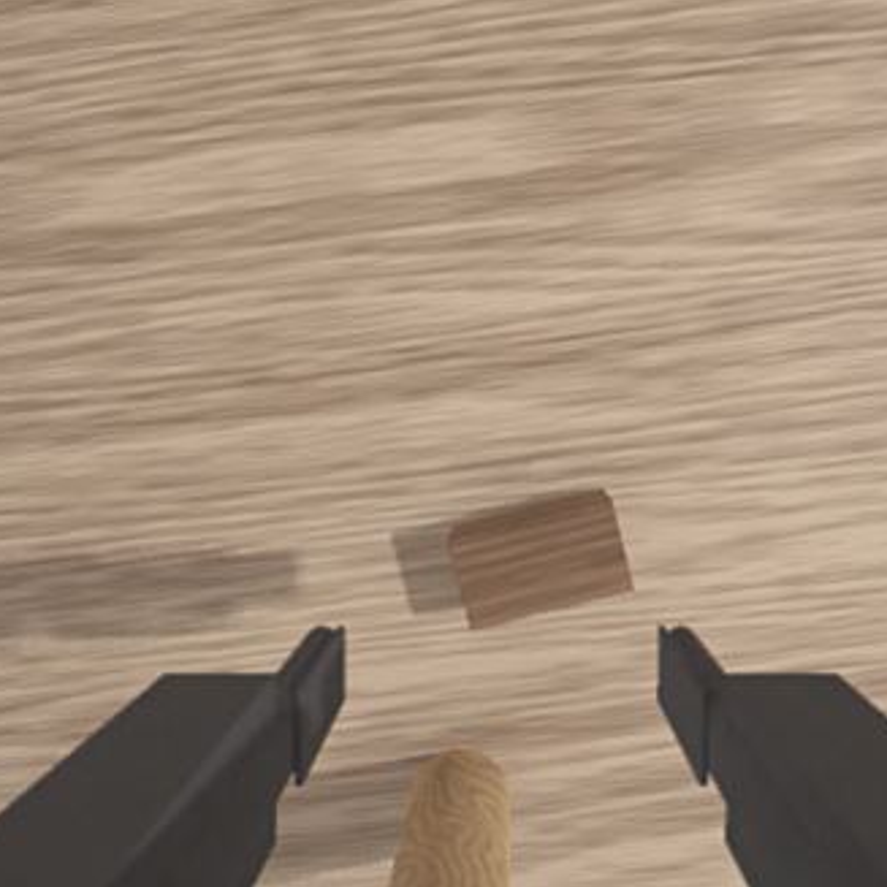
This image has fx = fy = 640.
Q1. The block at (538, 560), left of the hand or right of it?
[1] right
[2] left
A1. [1]

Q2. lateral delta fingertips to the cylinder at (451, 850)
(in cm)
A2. Left by 1.5 cm

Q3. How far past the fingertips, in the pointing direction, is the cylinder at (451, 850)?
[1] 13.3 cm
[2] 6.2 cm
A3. [2]

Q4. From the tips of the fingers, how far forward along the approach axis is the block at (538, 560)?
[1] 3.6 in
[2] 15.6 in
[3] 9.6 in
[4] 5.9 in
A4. [1]

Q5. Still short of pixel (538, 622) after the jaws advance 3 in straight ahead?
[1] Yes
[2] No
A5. [1]

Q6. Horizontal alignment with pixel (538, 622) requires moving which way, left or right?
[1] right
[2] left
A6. [1]

